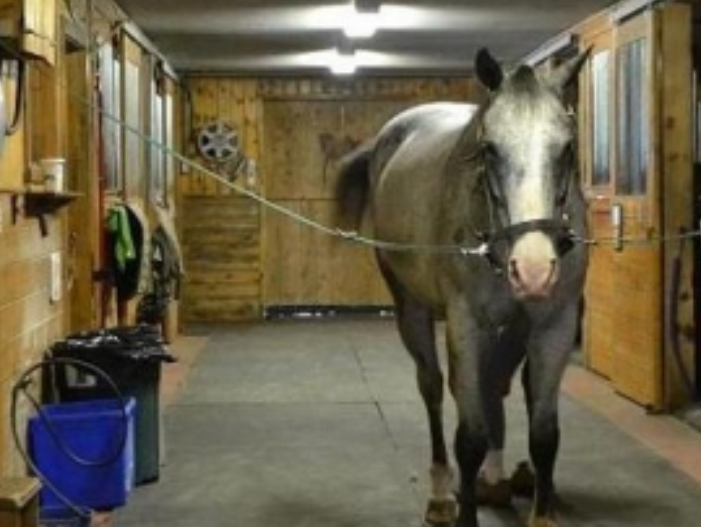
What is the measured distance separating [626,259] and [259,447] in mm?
2917

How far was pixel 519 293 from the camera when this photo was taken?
3.85 metres

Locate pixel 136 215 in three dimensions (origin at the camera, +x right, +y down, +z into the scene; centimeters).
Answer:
(-123, -28, 816)

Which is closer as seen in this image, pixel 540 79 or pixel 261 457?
pixel 540 79

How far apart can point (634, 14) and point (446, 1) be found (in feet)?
4.03

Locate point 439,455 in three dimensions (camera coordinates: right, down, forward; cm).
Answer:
(34, 73, 532)

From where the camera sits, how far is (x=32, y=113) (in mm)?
5985

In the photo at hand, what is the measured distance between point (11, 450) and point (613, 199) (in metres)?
4.60

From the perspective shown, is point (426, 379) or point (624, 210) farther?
point (624, 210)

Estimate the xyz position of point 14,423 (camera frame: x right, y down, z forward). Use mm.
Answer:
(-1219, 583, 5217)

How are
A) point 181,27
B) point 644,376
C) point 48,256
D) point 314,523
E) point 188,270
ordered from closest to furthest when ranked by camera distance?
point 314,523, point 48,256, point 644,376, point 181,27, point 188,270

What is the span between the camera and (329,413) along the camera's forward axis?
312 inches

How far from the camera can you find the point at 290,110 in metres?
14.7

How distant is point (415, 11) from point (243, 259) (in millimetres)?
5495

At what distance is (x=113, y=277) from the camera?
308 inches

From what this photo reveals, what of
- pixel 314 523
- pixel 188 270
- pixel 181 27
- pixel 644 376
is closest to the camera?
pixel 314 523

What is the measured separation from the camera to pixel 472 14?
948cm

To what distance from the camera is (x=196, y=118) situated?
47.5 feet

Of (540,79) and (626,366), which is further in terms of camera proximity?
(626,366)

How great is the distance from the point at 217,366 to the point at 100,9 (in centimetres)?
317

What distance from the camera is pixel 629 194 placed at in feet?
27.9

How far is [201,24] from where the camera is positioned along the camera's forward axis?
1021 cm

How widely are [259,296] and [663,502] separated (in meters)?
9.21
